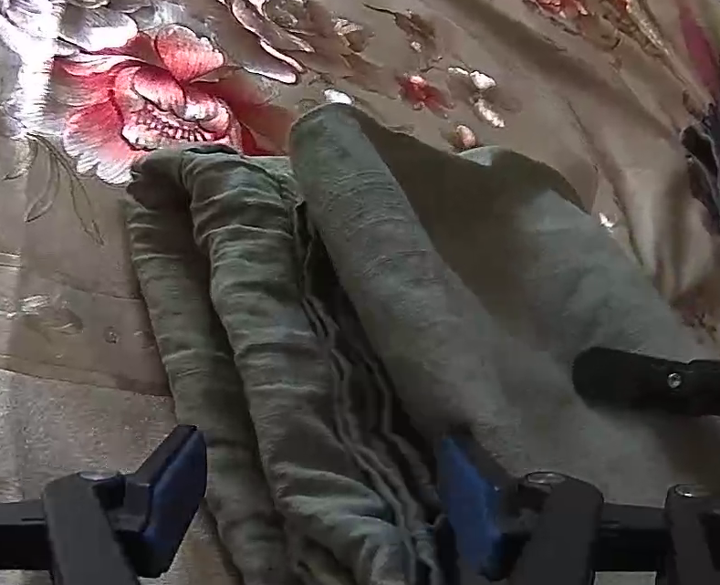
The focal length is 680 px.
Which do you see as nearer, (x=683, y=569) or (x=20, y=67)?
(x=683, y=569)

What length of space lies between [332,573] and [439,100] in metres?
0.284

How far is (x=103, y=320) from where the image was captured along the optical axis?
18.2 cm

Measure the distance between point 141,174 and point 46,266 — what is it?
0.045m

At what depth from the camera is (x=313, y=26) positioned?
0.351 m

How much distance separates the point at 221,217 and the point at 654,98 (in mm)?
556

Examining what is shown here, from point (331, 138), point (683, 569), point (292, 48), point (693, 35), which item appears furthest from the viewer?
point (693, 35)

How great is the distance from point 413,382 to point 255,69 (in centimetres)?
19.5

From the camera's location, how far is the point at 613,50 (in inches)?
24.97

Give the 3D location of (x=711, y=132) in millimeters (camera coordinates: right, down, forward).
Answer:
(319, -142, 547)

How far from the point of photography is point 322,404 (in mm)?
169

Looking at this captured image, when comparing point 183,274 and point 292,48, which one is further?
point 292,48

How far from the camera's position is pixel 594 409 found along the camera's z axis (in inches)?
8.88

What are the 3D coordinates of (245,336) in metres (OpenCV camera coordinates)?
(-0.030, 0.011, 0.177)

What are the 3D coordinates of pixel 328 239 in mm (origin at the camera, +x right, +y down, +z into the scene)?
(-8, -14, 178)

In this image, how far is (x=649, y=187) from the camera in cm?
46.3

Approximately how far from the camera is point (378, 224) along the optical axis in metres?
0.175

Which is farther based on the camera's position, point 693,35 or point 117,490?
point 693,35

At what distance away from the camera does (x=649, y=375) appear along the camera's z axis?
22.4 centimetres

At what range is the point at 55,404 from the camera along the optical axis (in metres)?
0.158

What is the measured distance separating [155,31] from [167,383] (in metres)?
0.173

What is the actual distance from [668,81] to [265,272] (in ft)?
2.009

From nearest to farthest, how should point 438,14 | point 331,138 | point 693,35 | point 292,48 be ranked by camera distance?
point 331,138 < point 292,48 < point 438,14 < point 693,35
